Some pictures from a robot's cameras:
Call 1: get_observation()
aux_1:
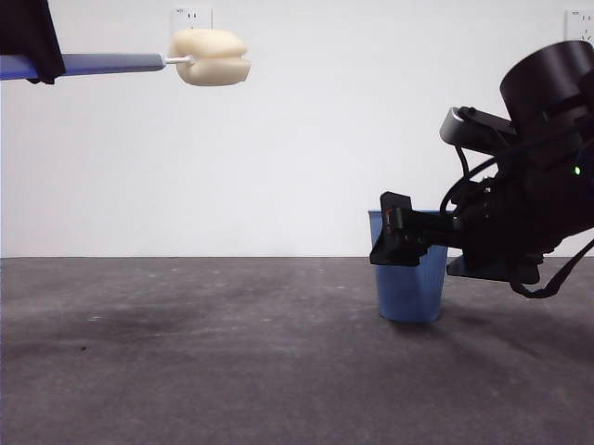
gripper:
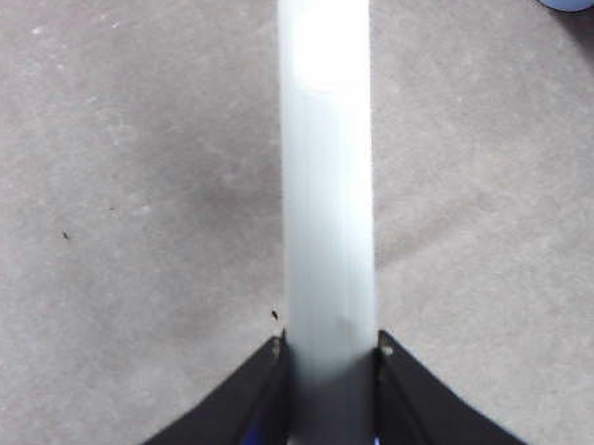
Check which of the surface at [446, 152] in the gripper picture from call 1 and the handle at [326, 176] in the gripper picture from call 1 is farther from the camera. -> The surface at [446, 152] in the gripper picture from call 1.
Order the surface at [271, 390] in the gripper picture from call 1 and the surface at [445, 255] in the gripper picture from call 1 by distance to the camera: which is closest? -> The surface at [271, 390] in the gripper picture from call 1.
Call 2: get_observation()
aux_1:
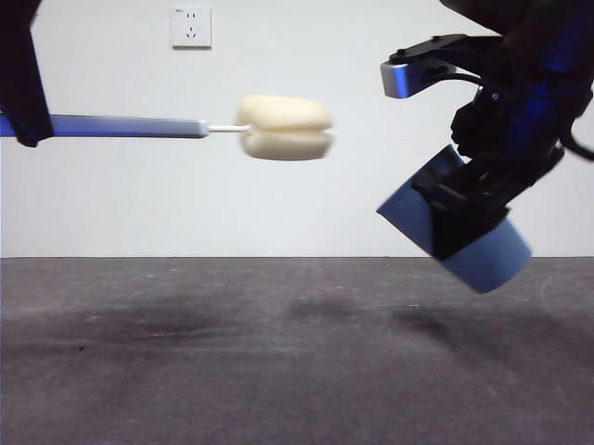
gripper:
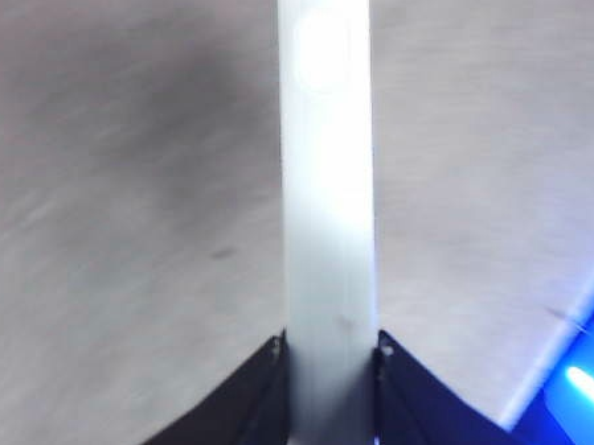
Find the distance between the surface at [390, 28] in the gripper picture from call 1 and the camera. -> 15.1 inches.
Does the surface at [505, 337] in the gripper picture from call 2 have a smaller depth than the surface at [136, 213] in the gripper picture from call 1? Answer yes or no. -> Yes.
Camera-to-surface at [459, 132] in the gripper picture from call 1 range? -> 14.2 inches.
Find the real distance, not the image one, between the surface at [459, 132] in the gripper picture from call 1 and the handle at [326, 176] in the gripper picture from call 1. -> 10.5 inches.
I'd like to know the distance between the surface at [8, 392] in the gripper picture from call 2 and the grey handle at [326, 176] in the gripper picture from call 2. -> 10.1 inches.
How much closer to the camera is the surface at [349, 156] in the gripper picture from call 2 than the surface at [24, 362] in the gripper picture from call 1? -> 8.2 inches.
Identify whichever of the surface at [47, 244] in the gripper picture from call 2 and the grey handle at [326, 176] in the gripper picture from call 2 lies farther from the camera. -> The surface at [47, 244] in the gripper picture from call 2.
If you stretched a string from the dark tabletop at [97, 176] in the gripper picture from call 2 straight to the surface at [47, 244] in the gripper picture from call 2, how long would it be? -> 1.6 inches.
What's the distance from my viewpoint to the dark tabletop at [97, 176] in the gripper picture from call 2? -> 12.0 inches.
